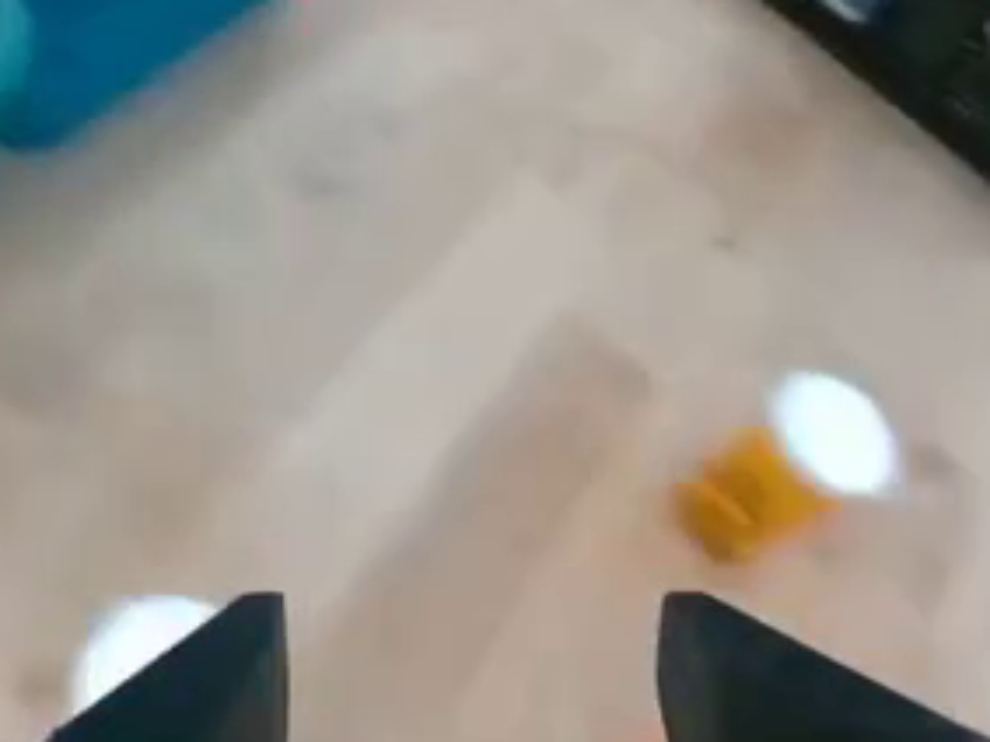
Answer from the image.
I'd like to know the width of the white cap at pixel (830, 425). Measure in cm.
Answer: Best guess: 4.8 centimeters.
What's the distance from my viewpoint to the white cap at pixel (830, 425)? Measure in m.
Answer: Its depth is about 0.372 meters.
